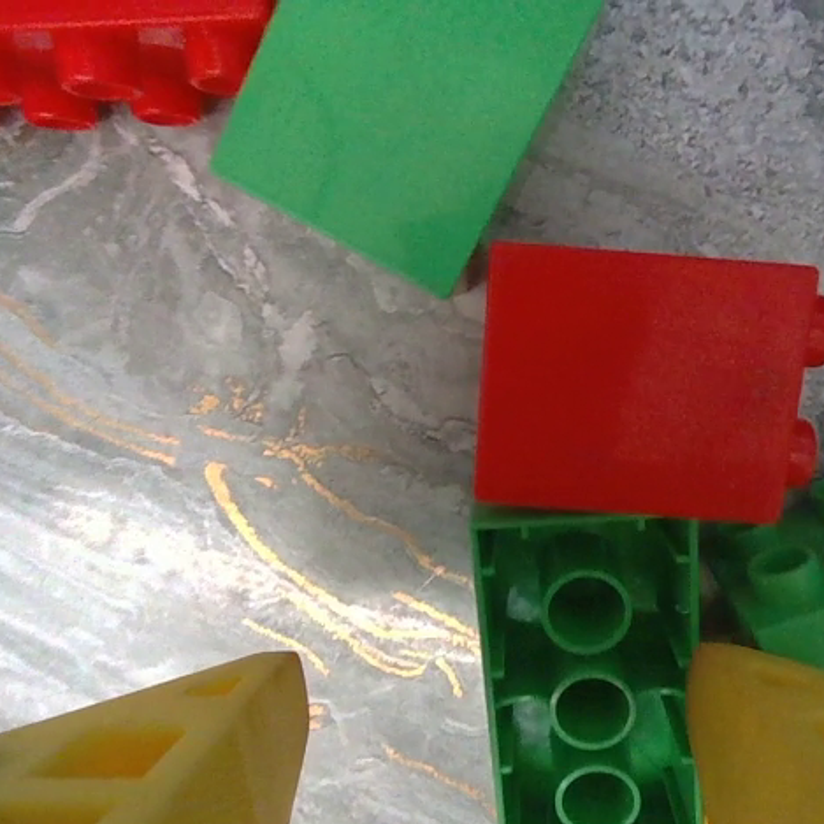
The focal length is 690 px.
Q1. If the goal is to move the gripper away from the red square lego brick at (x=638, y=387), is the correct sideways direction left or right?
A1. Left

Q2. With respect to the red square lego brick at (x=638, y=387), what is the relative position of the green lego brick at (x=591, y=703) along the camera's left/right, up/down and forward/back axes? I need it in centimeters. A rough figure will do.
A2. Left 0cm, then down 5cm, then forward 2cm

